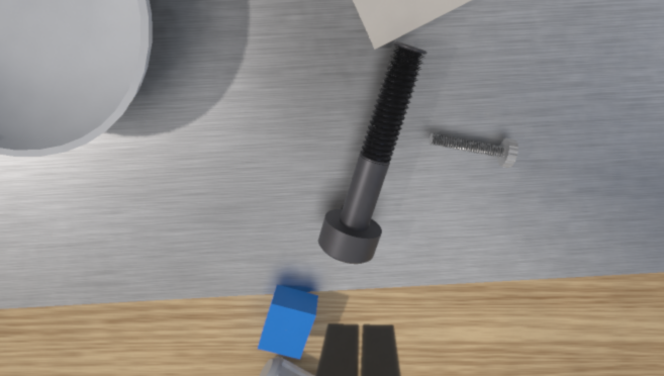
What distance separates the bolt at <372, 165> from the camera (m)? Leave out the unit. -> 0.211
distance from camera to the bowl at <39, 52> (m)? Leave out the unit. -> 0.218
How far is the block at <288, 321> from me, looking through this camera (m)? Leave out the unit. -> 0.250
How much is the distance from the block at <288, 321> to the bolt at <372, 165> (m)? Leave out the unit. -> 0.103
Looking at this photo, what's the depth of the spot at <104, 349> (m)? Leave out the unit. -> 0.287
